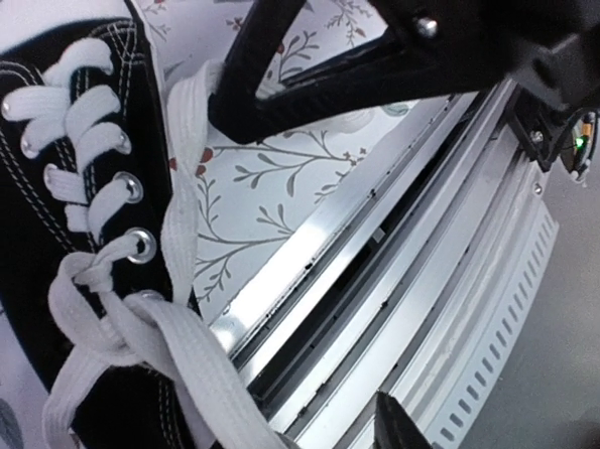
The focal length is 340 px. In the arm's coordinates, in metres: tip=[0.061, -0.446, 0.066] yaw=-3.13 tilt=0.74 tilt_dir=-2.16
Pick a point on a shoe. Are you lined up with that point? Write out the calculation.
Shoe: pixel (99, 241)
Where the gripper would land if lowered straight down: (262, 370)
Offset right in the picture ~ -0.062 m
Offset up in the picture ~ 0.048 m
Picture right, in the arm's axes = (cos(yaw), sin(yaw)) = (cos(-3.13), sin(-3.13)) = (-1.000, -0.012)
Picture up, in the arm's axes = (-sin(yaw), cos(yaw)) = (0.012, -1.000)
Move = offset right * picture right + offset up * picture up = -0.062 * (-1.000, -0.012) + 0.048 * (0.012, -1.000) = (0.063, -0.047) m
Goal = tip + move = (0.061, -0.446) + (0.063, -0.047) = (0.124, -0.493) m
Length of the move = sqrt(0.063**2 + (-0.047)**2) = 0.079 m
Lined up (within 0.02 m)? 0.079 >= 0.02, so no
